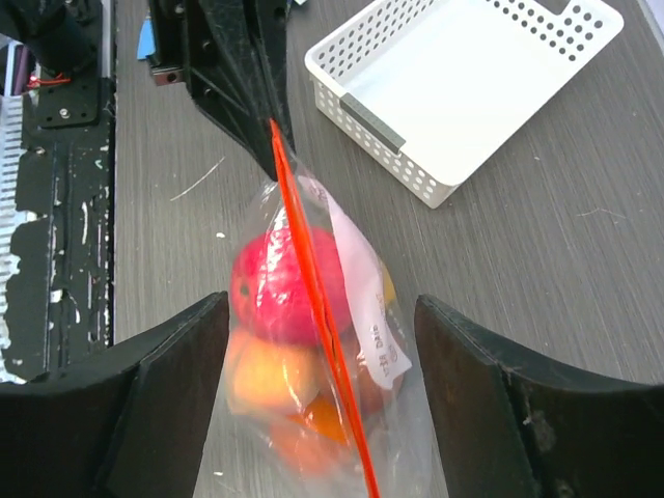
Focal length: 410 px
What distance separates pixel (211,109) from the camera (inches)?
9.5 inches
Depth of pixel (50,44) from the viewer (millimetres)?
449 millimetres
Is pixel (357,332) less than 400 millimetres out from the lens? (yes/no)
yes
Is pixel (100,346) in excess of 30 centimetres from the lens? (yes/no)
yes
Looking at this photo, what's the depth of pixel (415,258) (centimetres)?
43.9 centimetres
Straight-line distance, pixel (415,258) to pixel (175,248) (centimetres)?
25.9 centimetres
